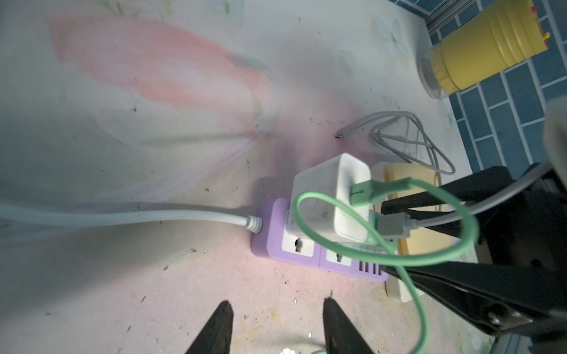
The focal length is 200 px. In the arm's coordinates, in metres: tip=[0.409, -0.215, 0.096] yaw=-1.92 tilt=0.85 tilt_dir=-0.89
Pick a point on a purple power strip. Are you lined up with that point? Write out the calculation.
Purple power strip: pixel (272, 211)
Where the gripper would land if lowered vertically: (225, 275)
Gap right in the image ≈ 0.029 m
Gap up in the image ≈ 0.049 m
Image right, in the arm's axes = (cos(yaw), sin(yaw)) = (cos(-1.92), sin(-1.92)) = (-0.342, -0.940)
Image up, in the arm's axes = (-sin(yaw), cos(yaw)) = (0.940, -0.342)
Move = gap right * image right + gap up * image up = 0.029 * (-0.342, -0.940) + 0.049 * (0.940, -0.342) = (0.036, -0.044) m
New position = tip + move = (0.409, -0.215) + (0.036, -0.044) = (0.445, -0.259) m
Length of the move = sqrt(0.036^2 + (-0.044)^2) = 0.057 m
Lined up (within 0.02 m)? 0.057 >= 0.02, so no
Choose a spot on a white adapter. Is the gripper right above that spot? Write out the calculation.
White adapter: pixel (329, 178)
Where the gripper would land if lowered vertically: (225, 275)
Gap right in the image ≈ 0.044 m
Gap up in the image ≈ 0.065 m
Image right, in the arm's axes = (cos(yaw), sin(yaw)) = (cos(-1.92), sin(-1.92)) = (-0.342, -0.940)
Image up, in the arm's axes = (-sin(yaw), cos(yaw)) = (0.940, -0.342)
Move = gap right * image right + gap up * image up = 0.044 * (-0.342, -0.940) + 0.065 * (0.940, -0.342) = (0.046, -0.064) m
New position = tip + move = (0.409, -0.215) + (0.046, -0.064) = (0.455, -0.279) m
Length of the move = sqrt(0.046^2 + (-0.064)^2) = 0.079 m
Lined up (within 0.02 m)? 0.079 >= 0.02, so no
